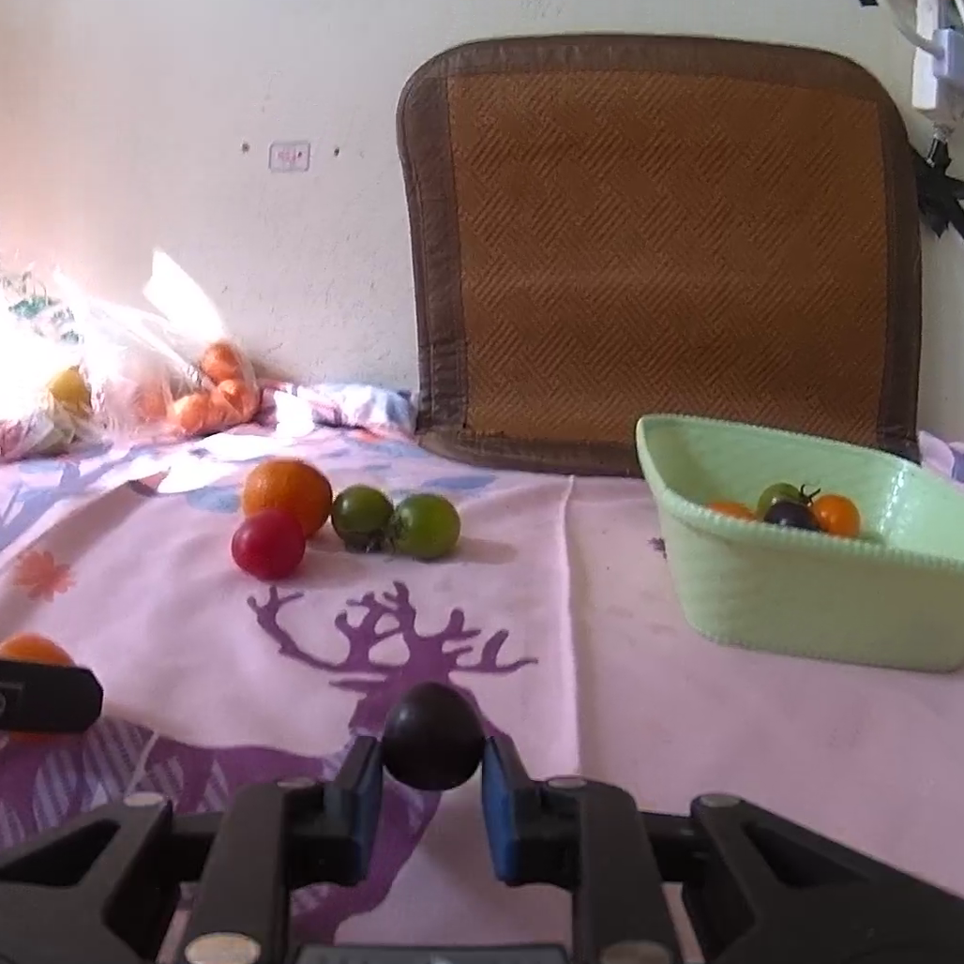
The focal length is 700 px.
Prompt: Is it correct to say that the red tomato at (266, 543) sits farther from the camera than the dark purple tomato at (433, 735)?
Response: yes

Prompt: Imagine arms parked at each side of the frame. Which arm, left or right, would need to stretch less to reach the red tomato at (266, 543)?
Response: left

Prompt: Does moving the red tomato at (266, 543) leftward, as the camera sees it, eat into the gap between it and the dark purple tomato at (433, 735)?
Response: no

